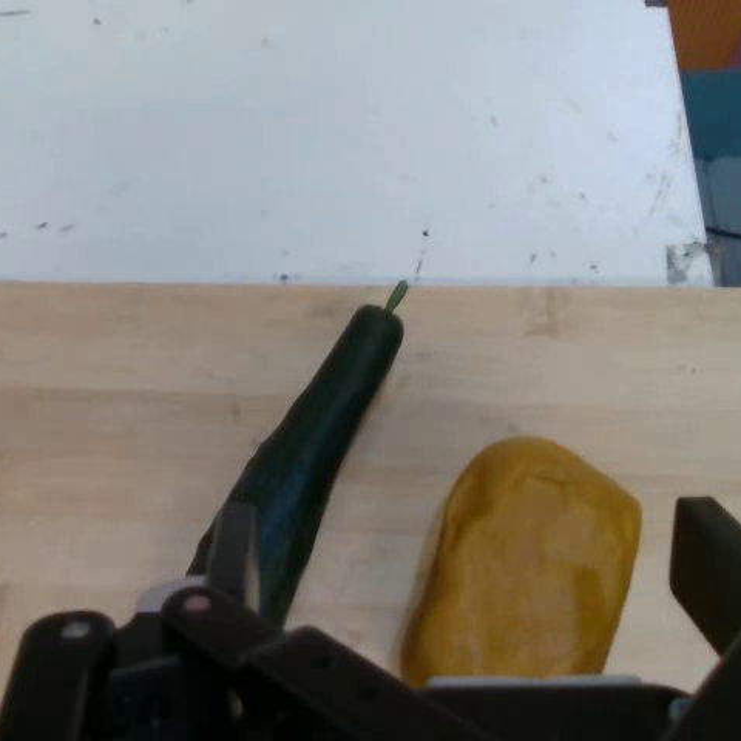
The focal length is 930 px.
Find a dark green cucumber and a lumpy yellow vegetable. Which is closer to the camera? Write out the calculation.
Dark green cucumber: pixel (287, 479), depth ≈ 29.5 cm
Lumpy yellow vegetable: pixel (530, 571), depth ≈ 26.3 cm
Comparison: 26.3 < 29.5
Closer: lumpy yellow vegetable
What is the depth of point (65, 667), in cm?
11.2
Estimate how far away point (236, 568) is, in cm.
14.7
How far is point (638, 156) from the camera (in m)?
0.374
